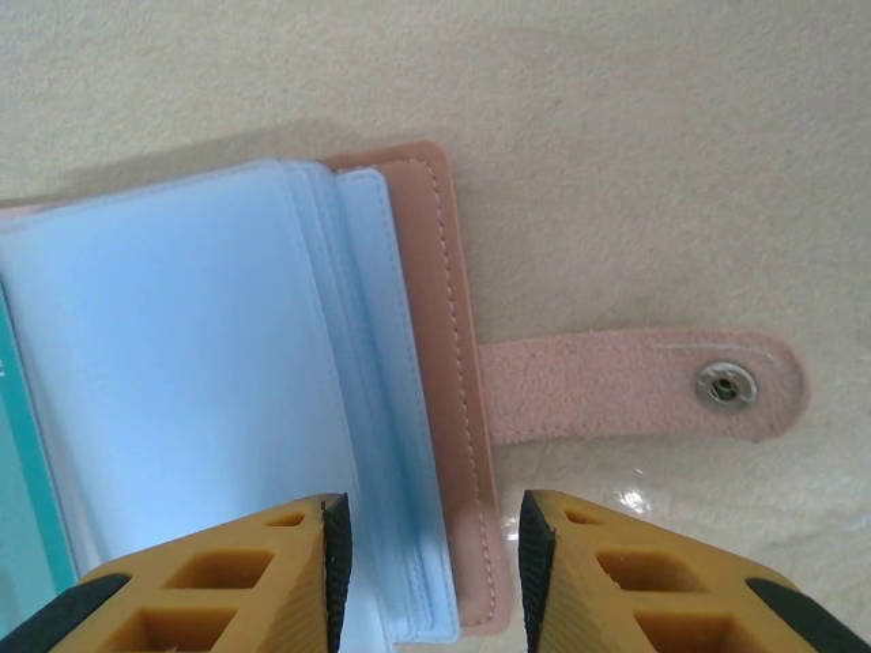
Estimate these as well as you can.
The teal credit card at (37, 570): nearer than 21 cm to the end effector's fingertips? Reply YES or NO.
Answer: YES
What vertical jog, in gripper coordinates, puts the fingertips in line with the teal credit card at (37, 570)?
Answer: down 3.1 cm
